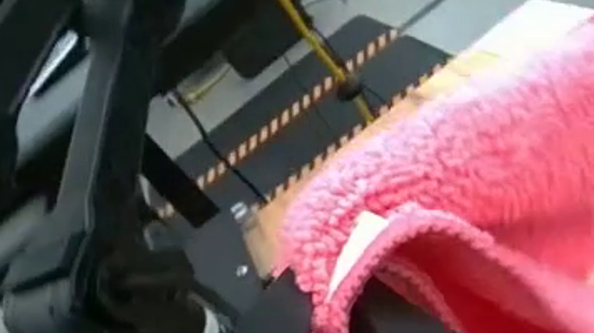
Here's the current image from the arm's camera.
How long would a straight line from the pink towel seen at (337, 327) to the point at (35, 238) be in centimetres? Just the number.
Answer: 28.3
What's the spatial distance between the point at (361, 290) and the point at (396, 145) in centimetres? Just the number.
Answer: 3.3
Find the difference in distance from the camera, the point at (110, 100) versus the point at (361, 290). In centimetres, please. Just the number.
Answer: 28.2
